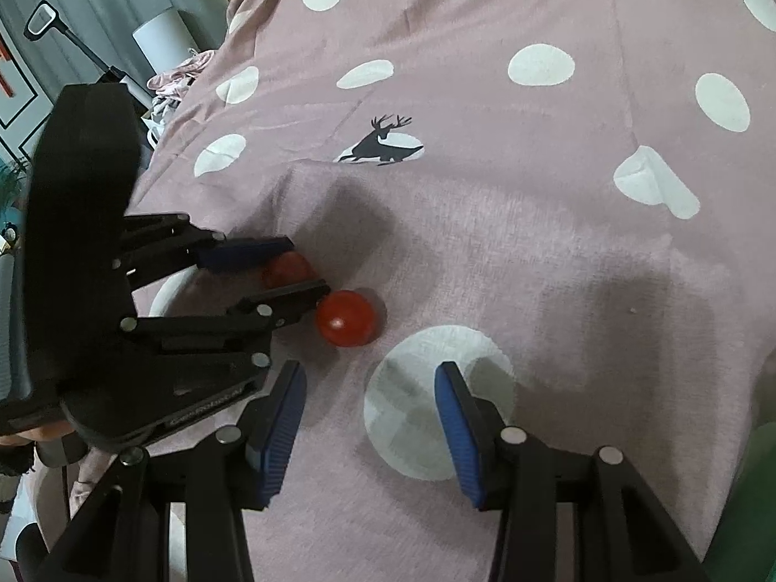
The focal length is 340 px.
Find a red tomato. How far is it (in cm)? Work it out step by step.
Position in the image: (345, 316)
Endpoints: (315, 318), (376, 318)
Apparent size = 376 - 315 = 61 px
Real size: about 2.9 cm
Depth = focal length * real size / apparent size = 340 * 2.9 / 61 = 16.2 cm
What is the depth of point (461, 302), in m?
0.16
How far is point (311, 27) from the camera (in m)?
0.37
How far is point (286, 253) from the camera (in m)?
0.19
